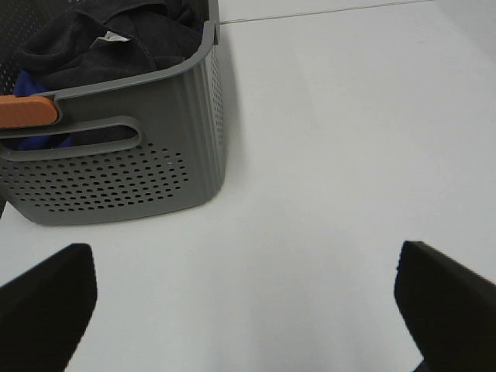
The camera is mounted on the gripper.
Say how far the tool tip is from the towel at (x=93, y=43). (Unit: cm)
Close to 39.6 centimetres.

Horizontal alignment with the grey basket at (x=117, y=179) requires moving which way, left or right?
Left, that's it.

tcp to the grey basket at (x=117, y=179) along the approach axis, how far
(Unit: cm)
Looks like 24.3 centimetres.

